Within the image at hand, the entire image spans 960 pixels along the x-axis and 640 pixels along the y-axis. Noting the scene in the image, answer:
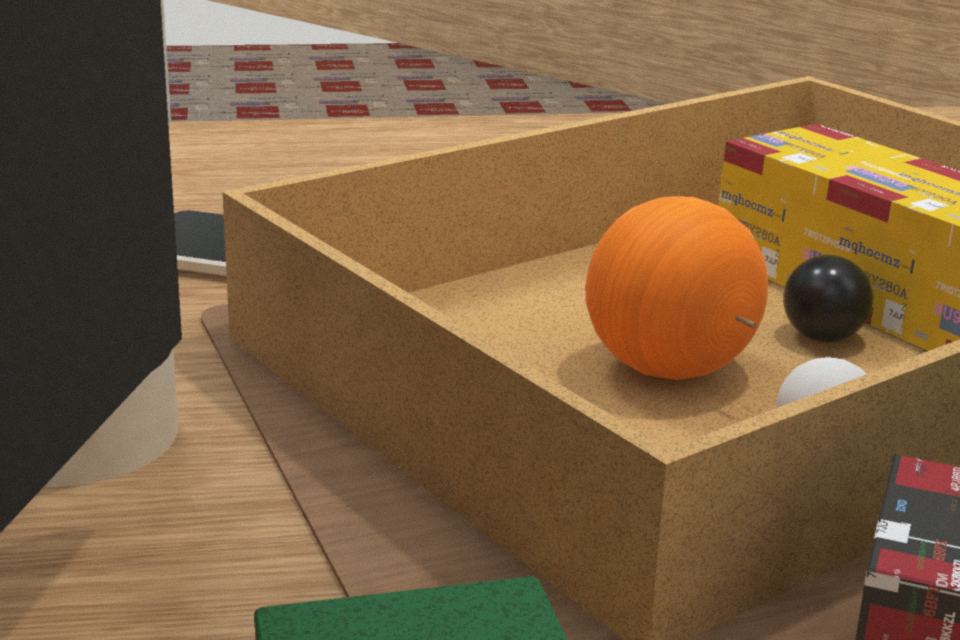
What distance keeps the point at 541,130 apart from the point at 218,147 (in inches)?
11.62

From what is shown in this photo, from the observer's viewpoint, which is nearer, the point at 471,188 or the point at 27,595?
the point at 27,595

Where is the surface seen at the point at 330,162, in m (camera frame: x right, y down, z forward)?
(-0.099, -0.104, 0.961)

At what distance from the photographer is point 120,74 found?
18.40 inches

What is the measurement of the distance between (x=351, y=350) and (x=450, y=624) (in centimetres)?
19.2

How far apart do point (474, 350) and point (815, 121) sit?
0.434m

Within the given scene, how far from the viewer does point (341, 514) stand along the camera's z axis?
564 millimetres

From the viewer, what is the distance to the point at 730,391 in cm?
66.2

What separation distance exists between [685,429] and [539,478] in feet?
0.430

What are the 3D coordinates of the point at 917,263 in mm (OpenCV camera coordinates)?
(210, -27, 698)

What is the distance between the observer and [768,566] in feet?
1.681

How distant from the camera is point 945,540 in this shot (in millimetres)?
441

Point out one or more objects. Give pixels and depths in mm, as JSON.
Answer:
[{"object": "ball", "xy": [828, 298], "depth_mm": 688}]

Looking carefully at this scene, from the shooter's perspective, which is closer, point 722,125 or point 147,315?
point 147,315

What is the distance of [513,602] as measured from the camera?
0.450m

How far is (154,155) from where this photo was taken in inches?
19.72

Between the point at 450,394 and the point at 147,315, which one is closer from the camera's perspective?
the point at 147,315

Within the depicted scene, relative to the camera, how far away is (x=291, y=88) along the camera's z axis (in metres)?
4.532
